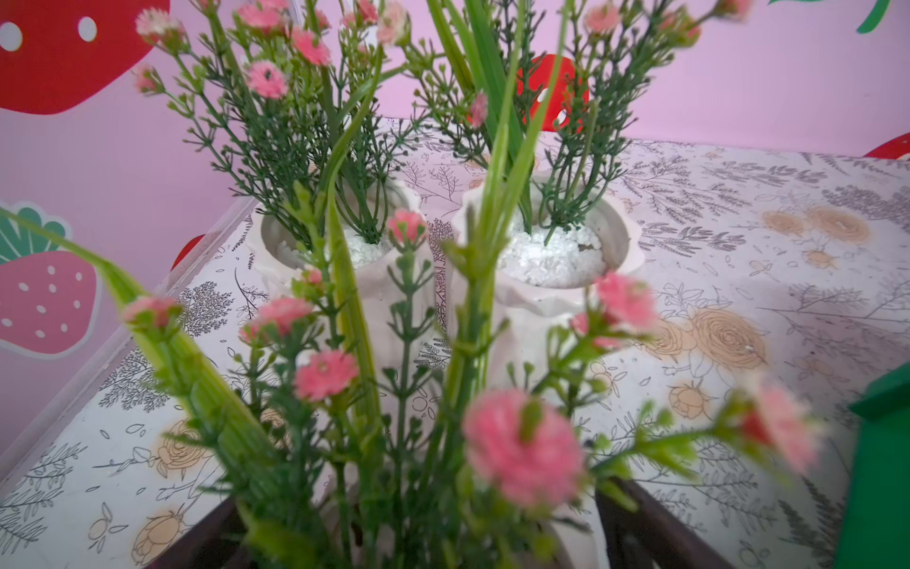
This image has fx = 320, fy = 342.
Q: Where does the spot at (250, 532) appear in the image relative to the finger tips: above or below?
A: below
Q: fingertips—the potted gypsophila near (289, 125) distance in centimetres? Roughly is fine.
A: 13
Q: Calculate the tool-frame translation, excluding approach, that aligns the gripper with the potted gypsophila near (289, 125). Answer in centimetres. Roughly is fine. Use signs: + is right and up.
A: [-6, 9]
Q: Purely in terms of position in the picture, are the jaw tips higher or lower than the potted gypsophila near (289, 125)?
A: lower
